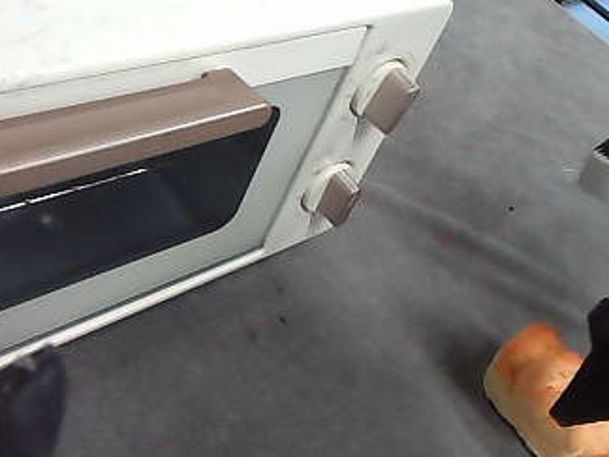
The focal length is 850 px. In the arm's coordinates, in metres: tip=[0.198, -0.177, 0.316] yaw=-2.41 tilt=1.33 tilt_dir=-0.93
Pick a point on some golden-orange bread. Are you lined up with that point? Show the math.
Golden-orange bread: at (527, 382)
Where the gripper would land if it went straight down: below the picture
Gap right in the picture ≈ 0.180 m
Gap up in the picture ≈ 0.251 m
Picture right, in the arm's axes = (cos(yaw), sin(yaw)) = (cos(-2.41), sin(-2.41)) = (-0.744, -0.668)
Picture up, in the arm's axes = (-sin(yaw), cos(yaw)) = (0.668, -0.744)
Move = gap right × picture right + gap up × picture up = 0.180 × (-0.744, -0.668) + 0.251 × (0.668, -0.744) = (0.034, -0.307) m
Goal = tip + move = (0.198, -0.177) + (0.034, -0.307) = (0.232, -0.484) m
Distance to move = √(0.034² + (-0.307)²) = 0.309 m
Lined up (within 0.02 m)? 0.309 ≥ 0.02, so no
